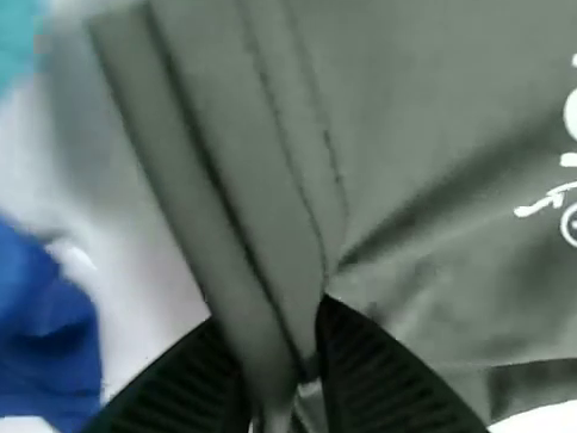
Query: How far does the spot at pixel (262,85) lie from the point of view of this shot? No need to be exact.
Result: 107 mm
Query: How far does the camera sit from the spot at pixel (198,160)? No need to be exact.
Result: 111 mm
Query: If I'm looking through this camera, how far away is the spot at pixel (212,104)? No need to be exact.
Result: 105 mm
